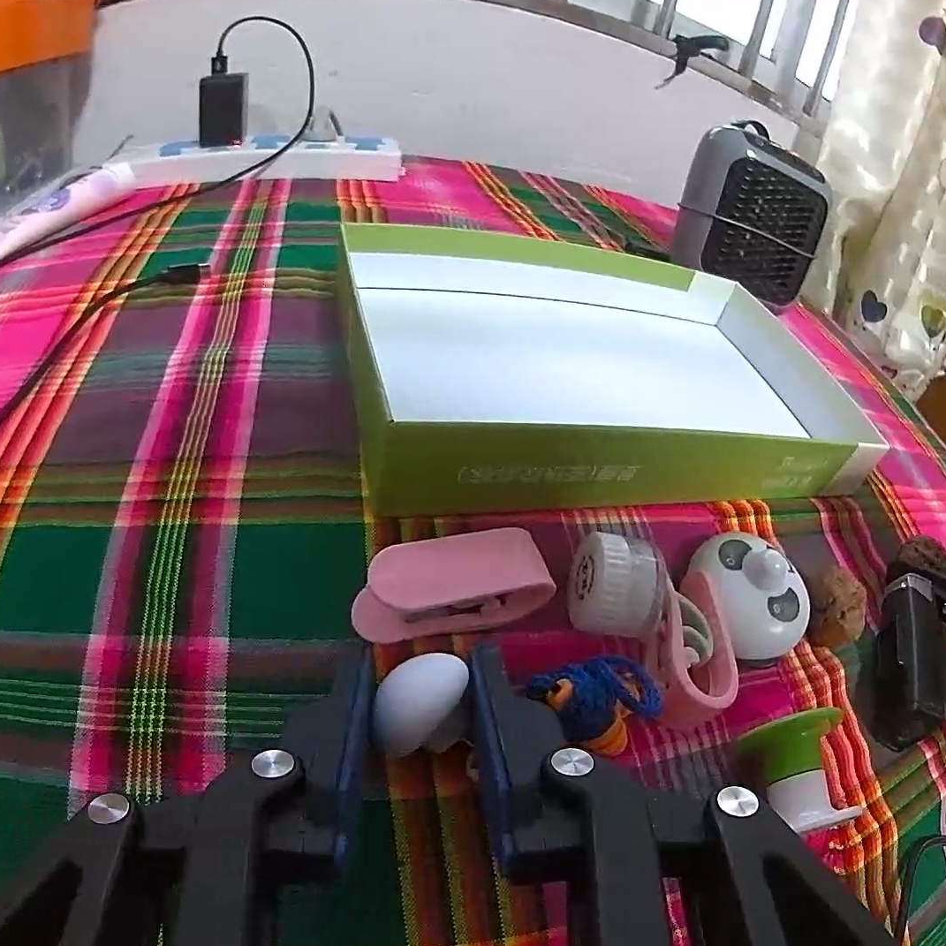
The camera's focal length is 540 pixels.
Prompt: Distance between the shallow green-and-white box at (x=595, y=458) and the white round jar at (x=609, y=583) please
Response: Approx. 4.0 centimetres.

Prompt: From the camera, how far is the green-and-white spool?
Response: Approx. 9.9 centimetres.

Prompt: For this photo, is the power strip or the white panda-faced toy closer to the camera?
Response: The white panda-faced toy.

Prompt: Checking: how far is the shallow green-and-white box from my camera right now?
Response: Approx. 14.9 centimetres.

